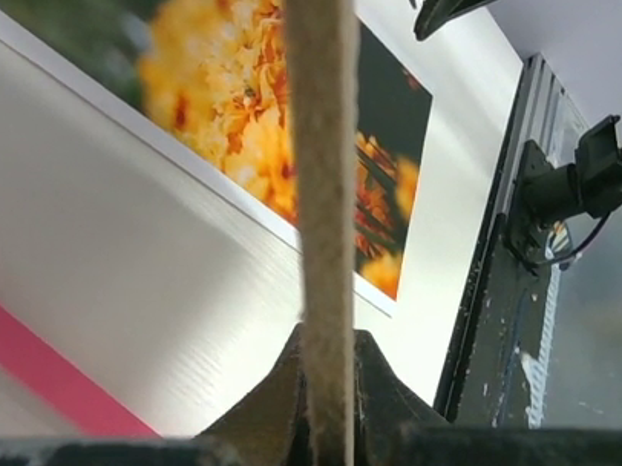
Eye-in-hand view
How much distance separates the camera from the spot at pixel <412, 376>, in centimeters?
49.9 centimeters.
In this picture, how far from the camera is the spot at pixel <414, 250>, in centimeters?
55.4 centimeters.
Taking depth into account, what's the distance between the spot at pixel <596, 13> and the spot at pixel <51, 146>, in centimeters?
79.3 centimeters.
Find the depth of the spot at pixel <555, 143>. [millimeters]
849 millimeters.
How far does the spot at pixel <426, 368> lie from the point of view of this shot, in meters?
0.514 meters.
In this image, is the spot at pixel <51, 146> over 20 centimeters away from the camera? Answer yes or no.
Yes.
